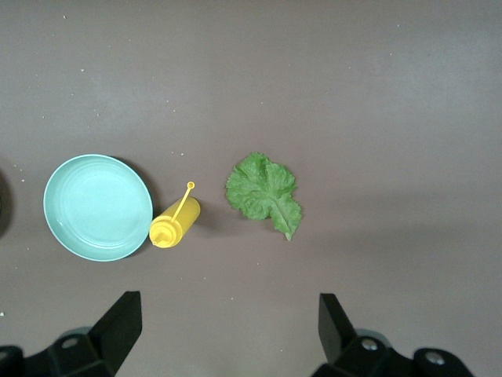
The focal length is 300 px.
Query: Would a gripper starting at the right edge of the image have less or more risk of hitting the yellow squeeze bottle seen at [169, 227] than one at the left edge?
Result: less
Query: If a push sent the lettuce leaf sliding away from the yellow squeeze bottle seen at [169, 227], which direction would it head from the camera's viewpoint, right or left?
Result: right
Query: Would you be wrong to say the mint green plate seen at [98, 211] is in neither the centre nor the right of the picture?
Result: no
